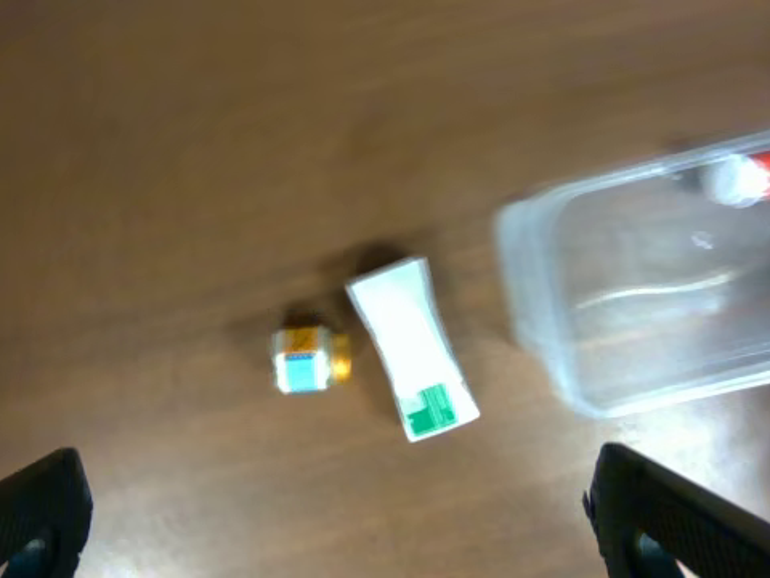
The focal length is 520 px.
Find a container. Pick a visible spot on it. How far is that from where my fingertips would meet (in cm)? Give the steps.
Where the fingertips would meet: pixel (340, 475), depth ≈ 9.5 cm
Container: pixel (684, 294), depth ≈ 38.6 cm
Ahead = object depth - fingertip depth = 38.6 - 9.5 = 29.1 cm
Right of the fingertips ≈ 25.4 cm
Down from the fingertips ≈ -3.1 cm
Distance = √(ahead² + right² + down²) = √(29.1² + 25.4² + (-3.1)²) = 38.8 cm
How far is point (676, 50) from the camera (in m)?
0.36
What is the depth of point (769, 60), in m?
0.36
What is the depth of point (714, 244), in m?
0.38
